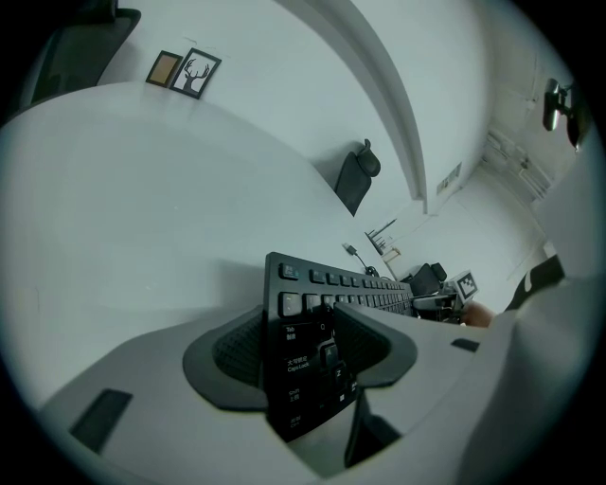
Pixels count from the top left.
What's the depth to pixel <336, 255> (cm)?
25.3 cm.
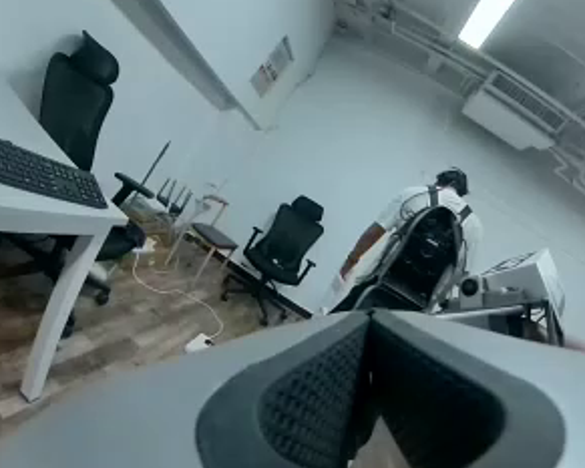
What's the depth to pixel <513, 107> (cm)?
214.7 cm.
